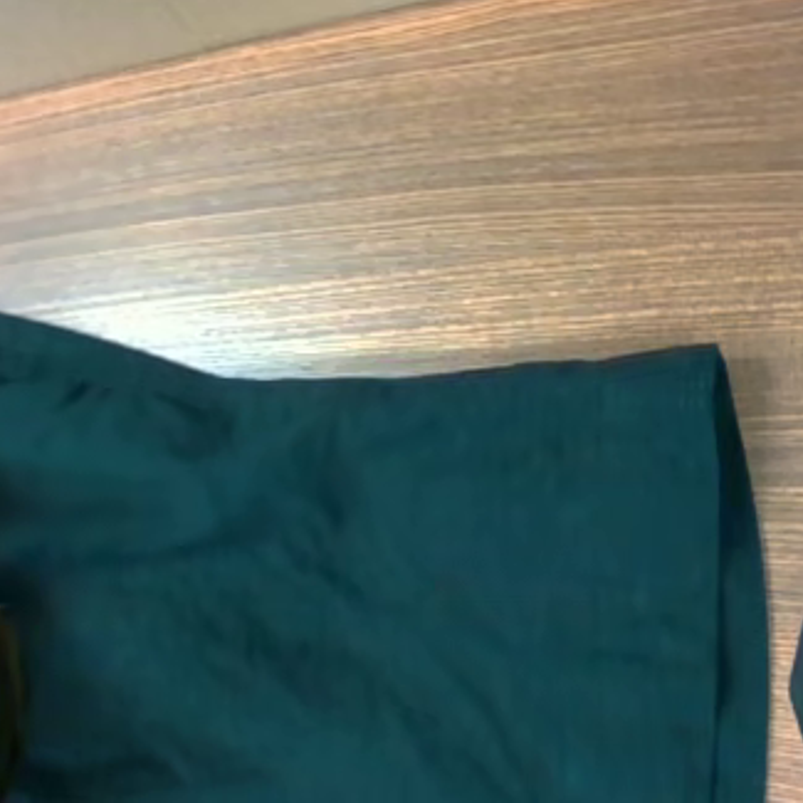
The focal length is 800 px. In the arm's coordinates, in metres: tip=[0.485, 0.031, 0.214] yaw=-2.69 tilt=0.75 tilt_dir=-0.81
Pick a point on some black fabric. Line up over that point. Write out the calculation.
Black fabric: at (371, 589)
Spot straight below the gripper: (591, 609)
Offset right in the image ≈ -0.089 m
Offset up in the image ≈ 0.007 m
Image right, in the arm's axes = (cos(yaw), sin(yaw)) = (cos(-2.69), sin(-2.69)) = (-0.900, -0.436)
Image up, in the arm's axes = (-sin(yaw), cos(yaw)) = (0.436, -0.900)
Move = offset right × image right + offset up × image up = -0.089 × (-0.900, -0.436) + 0.007 × (0.436, -0.900) = (0.083, 0.033) m
Target = tip + move = (0.485, 0.031) + (0.083, 0.033) = (0.568, 0.064) m
Length of the move = √(0.083² + 0.033²) = 0.089 m
Lined up to begin with (within 0.02 m)? 0.089 ≥ 0.02, so no
